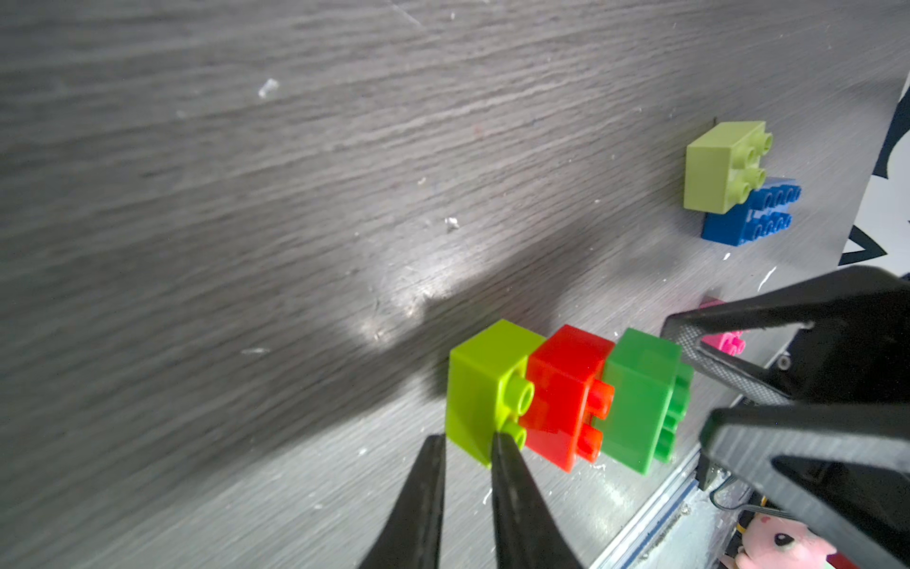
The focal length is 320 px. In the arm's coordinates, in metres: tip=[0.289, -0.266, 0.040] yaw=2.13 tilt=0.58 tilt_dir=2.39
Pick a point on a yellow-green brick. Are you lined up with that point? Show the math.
Yellow-green brick: at (484, 379)
Where the gripper would land: (460, 449)
Error right in the image ≈ 0.005 m
Error up in the image ≈ 0.024 m
Image right, in the arm's axes = (cos(yaw), sin(yaw)) = (cos(2.13), sin(2.13)) = (-0.531, 0.848)
Image up, in the arm's axes = (-sin(yaw), cos(yaw)) = (-0.848, -0.531)
Move = error right * image right + error up * image up = 0.005 * (-0.531, 0.848) + 0.024 * (-0.848, -0.531) = (-0.023, -0.009) m
New position = tip + move = (0.289, -0.266) + (-0.023, -0.009) = (0.266, -0.275) m
Length of the move = sqrt((-0.023)^2 + (-0.009)^2) = 0.025 m
Lined up (within 0.02 m)? 0.025 >= 0.02, so no
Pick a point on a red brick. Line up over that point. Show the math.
Red brick: at (566, 389)
Where the gripper would land: (460, 449)
Error right in the image ≈ 0.027 m
Error up in the image ≈ 0.019 m
Image right, in the arm's axes = (cos(yaw), sin(yaw)) = (cos(2.13), sin(2.13)) = (-0.531, 0.848)
Image up, in the arm's axes = (-sin(yaw), cos(yaw)) = (-0.848, -0.531)
Move = error right * image right + error up * image up = 0.027 * (-0.531, 0.848) + 0.019 * (-0.848, -0.531) = (-0.030, 0.013) m
New position = tip + move = (0.289, -0.266) + (-0.030, 0.013) = (0.259, -0.253) m
Length of the move = sqrt((-0.030)^2 + 0.013^2) = 0.033 m
Lined up before the move (within 0.02 m)? 0.033 >= 0.02, so no
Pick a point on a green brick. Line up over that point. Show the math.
Green brick: at (640, 394)
Where the gripper would land: (460, 449)
Error right in the image ≈ 0.048 m
Error up in the image ≈ 0.016 m
Image right, in the arm's axes = (cos(yaw), sin(yaw)) = (cos(2.13), sin(2.13)) = (-0.531, 0.848)
Image up, in the arm's axes = (-sin(yaw), cos(yaw)) = (-0.848, -0.531)
Move = error right * image right + error up * image up = 0.048 * (-0.531, 0.848) + 0.016 * (-0.848, -0.531) = (-0.039, 0.032) m
New position = tip + move = (0.289, -0.266) + (-0.039, 0.032) = (0.250, -0.234) m
Length of the move = sqrt((-0.039)^2 + 0.032^2) = 0.050 m
Lined up before the move (within 0.02 m)? 0.050 >= 0.02, so no
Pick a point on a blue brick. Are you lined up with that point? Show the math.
Blue brick: at (738, 222)
Where the gripper would land: (460, 449)
Error right in the image ≈ 0.177 m
Error up in the image ≈ 0.049 m
Image right, in the arm's axes = (cos(yaw), sin(yaw)) = (cos(2.13), sin(2.13)) = (-0.531, 0.848)
Image up, in the arm's axes = (-sin(yaw), cos(yaw)) = (-0.848, -0.531)
Move = error right * image right + error up * image up = 0.177 * (-0.531, 0.848) + 0.049 * (-0.848, -0.531) = (-0.136, 0.124) m
New position = tip + move = (0.289, -0.266) + (-0.136, 0.124) = (0.153, -0.142) m
Length of the move = sqrt((-0.136)^2 + 0.124^2) = 0.184 m
Lined up (within 0.02 m)? 0.184 >= 0.02, so no
